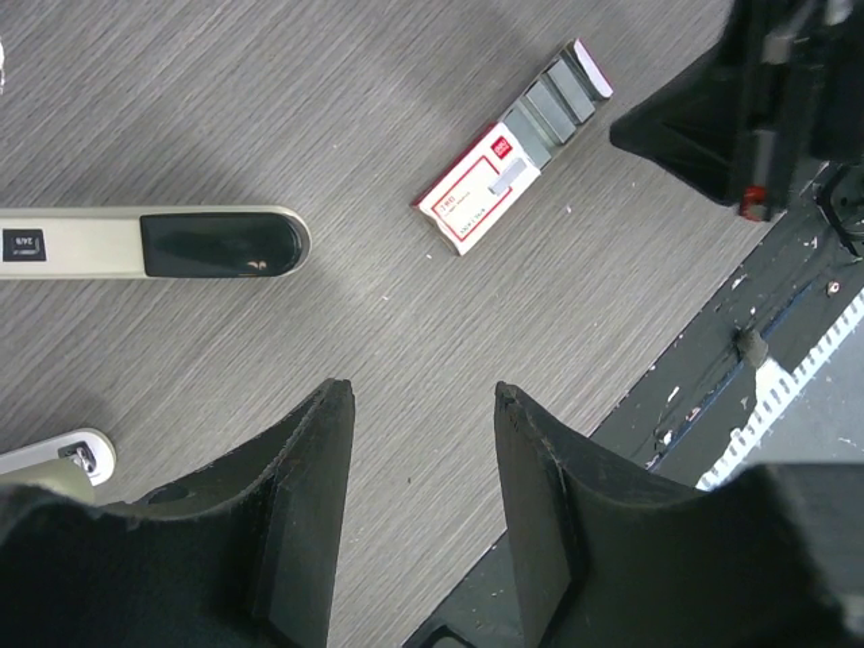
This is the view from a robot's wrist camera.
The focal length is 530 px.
the red-and-white printed box at pixel (493, 174) breadth (centimeters) = 4
the red-and-white printed box at pixel (493, 174) distance to camera (centimeters) = 29
the red-and-white printed box at pixel (493, 174) longest visible dimension (centimeters) = 7
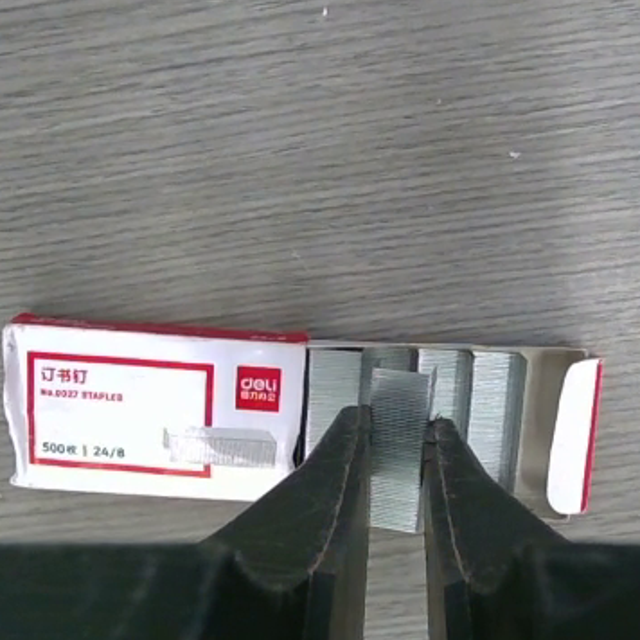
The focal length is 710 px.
the red-and-white printed box at pixel (142, 410) distance to camera (centimeters) = 16
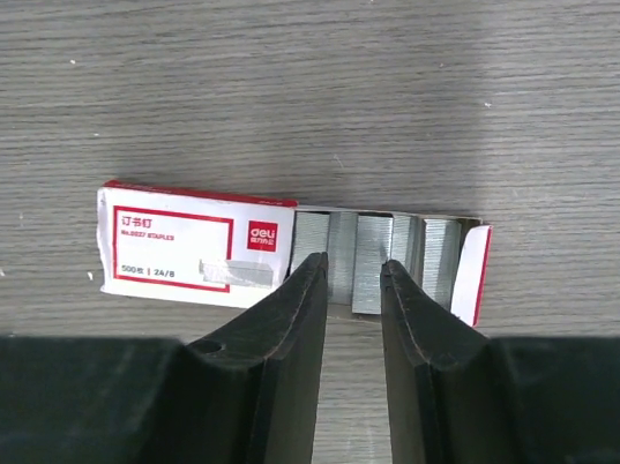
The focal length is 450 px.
the red-and-white printed box at pixel (176, 244) distance to camera (centimeters) = 16
